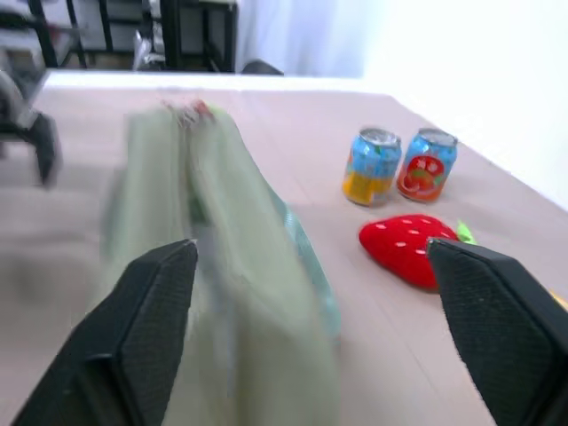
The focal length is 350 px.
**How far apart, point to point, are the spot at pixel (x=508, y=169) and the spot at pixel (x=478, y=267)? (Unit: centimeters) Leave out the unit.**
65.3

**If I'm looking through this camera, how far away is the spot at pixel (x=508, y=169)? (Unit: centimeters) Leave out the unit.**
61.5

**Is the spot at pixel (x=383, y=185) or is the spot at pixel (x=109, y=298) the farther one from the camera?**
spot at pixel (x=383, y=185)

